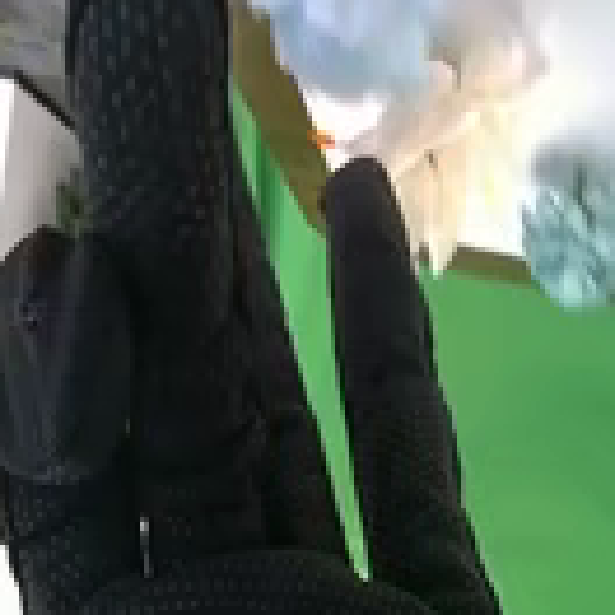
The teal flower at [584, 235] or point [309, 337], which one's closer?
The teal flower at [584, 235]
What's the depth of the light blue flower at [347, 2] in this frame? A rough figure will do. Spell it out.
One hundred nine millimetres
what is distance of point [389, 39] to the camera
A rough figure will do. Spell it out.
One hundred fourteen millimetres
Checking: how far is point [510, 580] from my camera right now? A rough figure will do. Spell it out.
One thousand one hundred forty-one millimetres
